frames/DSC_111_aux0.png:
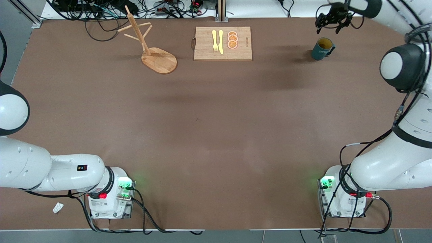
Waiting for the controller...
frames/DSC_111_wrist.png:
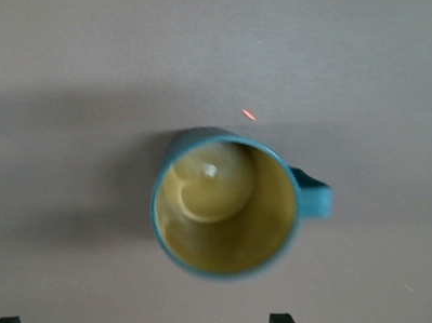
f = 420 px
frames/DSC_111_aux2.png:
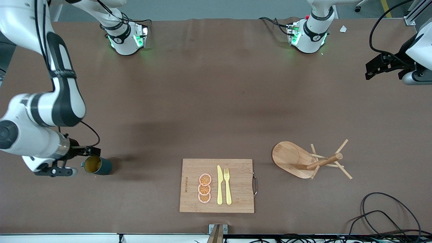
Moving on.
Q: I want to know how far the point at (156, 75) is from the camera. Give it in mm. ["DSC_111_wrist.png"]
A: 306
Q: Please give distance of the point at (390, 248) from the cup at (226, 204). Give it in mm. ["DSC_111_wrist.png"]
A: 139
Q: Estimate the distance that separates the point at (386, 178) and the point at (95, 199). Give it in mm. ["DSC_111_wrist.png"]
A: 226
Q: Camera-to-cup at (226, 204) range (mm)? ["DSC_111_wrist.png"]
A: 327
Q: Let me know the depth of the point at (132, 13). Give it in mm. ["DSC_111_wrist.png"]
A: 297
